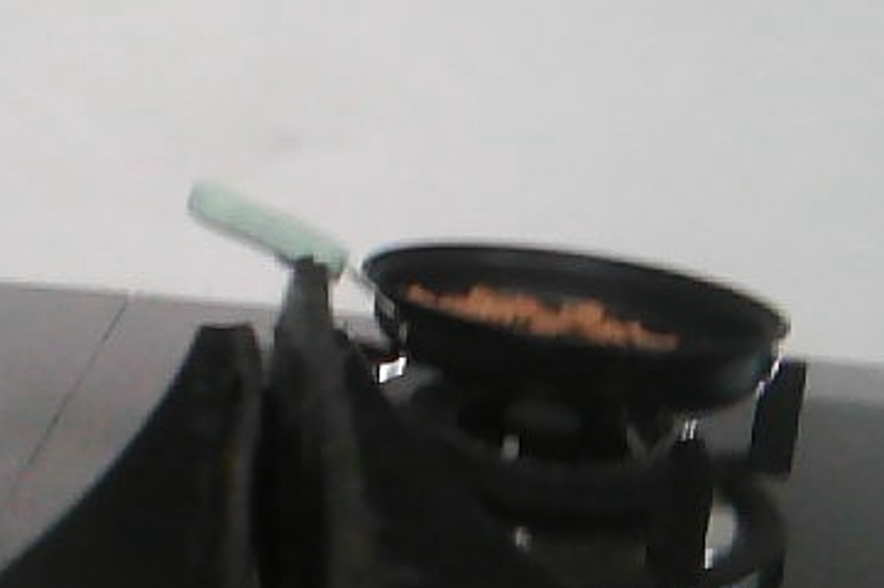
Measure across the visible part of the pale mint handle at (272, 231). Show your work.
Physical size ≈ 6.3 cm
Edge pixels: (189, 194), (345, 265)
Size in the image = √((345 − 189)² + (265 − 194)²) = 171 px
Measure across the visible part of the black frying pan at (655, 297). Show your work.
Physical size ≈ 14.4 cm
Edge pixels: (375, 296), (774, 363)
Size in the image = √((774 − 375)² + (363 − 296)²) = 405 px
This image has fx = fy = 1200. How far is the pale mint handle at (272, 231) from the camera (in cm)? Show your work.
Depth = focal length × physical size / size in the image = 1200 × 6.3 / 171 = 44.2 cm
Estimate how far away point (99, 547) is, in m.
0.078
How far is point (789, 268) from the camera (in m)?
0.748
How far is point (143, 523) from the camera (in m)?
0.082
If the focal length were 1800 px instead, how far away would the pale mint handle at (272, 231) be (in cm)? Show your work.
Depth = focal length × physical size / size in the image = 1800 × 6.3 / 171 = 66.3 cm
